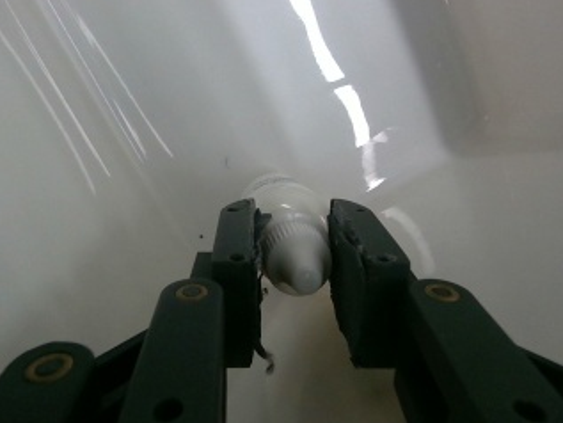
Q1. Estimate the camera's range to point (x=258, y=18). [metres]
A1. Roughly 0.161 metres

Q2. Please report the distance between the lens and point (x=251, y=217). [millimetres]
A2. Roughly 98 millimetres

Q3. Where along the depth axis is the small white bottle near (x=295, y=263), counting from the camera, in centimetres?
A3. Roughly 9.2 centimetres

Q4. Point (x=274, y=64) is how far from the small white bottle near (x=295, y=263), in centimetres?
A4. Roughly 10.5 centimetres

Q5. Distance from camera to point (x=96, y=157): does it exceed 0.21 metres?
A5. No

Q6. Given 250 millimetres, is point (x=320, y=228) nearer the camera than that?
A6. Yes

